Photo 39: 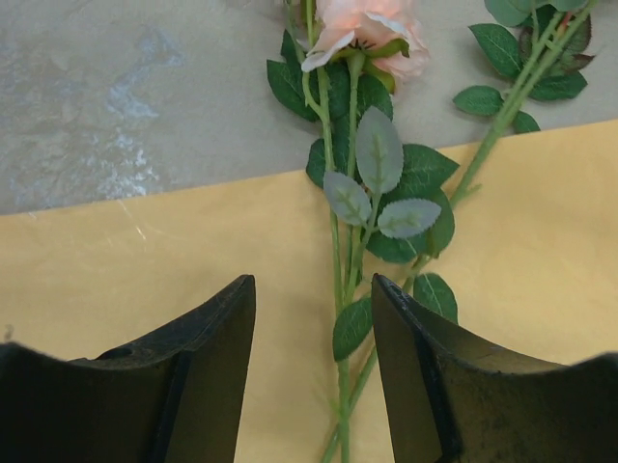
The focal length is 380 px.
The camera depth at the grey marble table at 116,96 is 22 centimetres.
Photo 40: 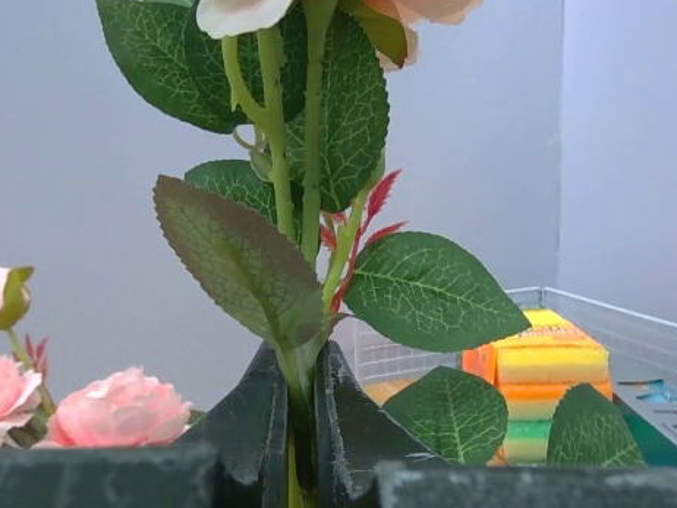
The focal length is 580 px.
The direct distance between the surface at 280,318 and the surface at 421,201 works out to 43 centimetres.
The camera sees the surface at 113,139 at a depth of 42 centimetres.
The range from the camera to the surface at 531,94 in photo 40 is 57 centimetres.
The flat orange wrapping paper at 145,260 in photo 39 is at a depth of 21 centimetres.
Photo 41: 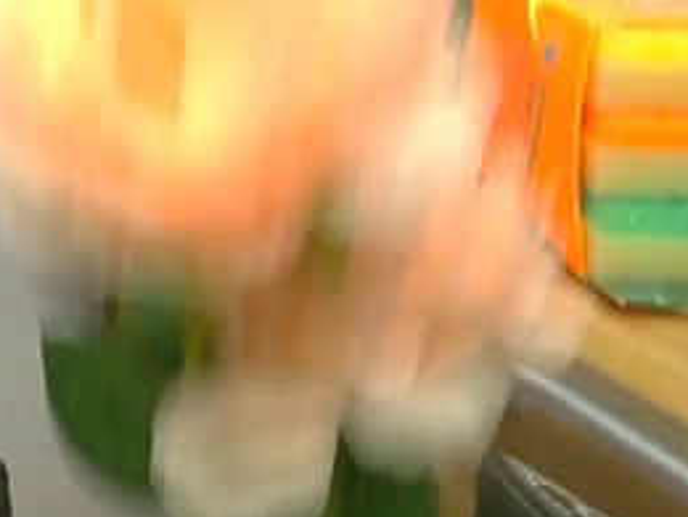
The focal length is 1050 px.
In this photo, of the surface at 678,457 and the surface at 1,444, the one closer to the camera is the surface at 678,457.
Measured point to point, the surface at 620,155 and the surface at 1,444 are 26 centimetres apart.
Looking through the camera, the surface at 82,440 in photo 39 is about 5 centimetres away.
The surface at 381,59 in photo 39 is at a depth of 20 centimetres.
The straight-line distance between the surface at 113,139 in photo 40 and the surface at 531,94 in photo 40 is 38 centimetres.
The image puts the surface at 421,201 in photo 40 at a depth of 53 centimetres.
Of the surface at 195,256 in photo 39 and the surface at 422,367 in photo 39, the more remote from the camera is the surface at 195,256 in photo 39.
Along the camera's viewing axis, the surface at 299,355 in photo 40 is 12 centimetres out.
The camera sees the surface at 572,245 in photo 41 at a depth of 31 centimetres.
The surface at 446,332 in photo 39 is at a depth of 9 centimetres.
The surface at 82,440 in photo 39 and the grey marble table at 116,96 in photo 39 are 23 centimetres apart.
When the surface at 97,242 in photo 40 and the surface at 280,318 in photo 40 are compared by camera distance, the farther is the surface at 97,242 in photo 40.
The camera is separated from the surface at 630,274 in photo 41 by 30 centimetres.
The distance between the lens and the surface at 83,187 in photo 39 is 22 centimetres.
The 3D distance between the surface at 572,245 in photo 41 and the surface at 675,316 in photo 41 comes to 4 centimetres.
